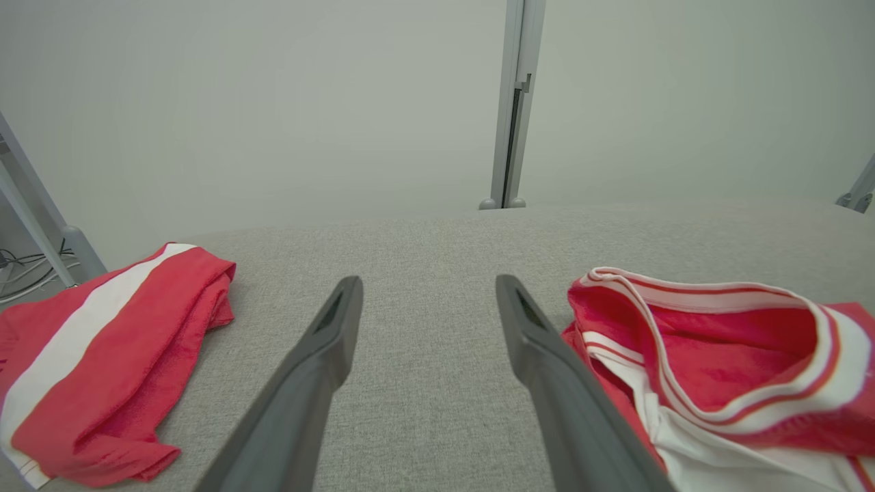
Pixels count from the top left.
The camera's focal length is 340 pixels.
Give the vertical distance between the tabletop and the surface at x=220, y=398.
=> 0.0 inches.
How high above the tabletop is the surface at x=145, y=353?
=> 1.0 inches.
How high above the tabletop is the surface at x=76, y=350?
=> 1.0 inches.
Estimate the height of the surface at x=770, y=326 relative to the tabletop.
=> 1.7 inches.
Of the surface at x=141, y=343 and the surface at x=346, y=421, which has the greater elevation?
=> The surface at x=141, y=343.
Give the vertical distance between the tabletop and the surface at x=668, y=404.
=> 1.6 inches.
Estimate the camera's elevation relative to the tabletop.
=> 7.7 inches.
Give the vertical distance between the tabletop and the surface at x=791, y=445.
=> 2.0 inches.
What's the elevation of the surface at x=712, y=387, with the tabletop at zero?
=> 1.1 inches.
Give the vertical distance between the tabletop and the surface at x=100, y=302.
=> 1.2 inches.
